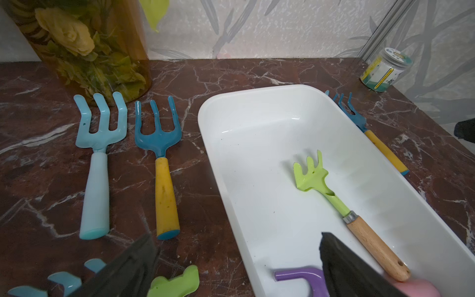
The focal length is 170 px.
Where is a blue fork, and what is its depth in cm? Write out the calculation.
Pixel: (157, 141)
Edge pixels: (153, 100), (172, 237)
Size in the image = sqrt((172 - 153)**2 + (237 - 100)**2) = 138 px
Physical size ~ 21.1 cm
Depth = focal length * physical size / size in the image = 170 * 21.1 / 138 = 26.0 cm
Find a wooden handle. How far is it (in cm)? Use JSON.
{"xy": [378, 249], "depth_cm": 22.2}
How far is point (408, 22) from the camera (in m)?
0.546
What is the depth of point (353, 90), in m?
0.489
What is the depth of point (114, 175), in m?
0.232
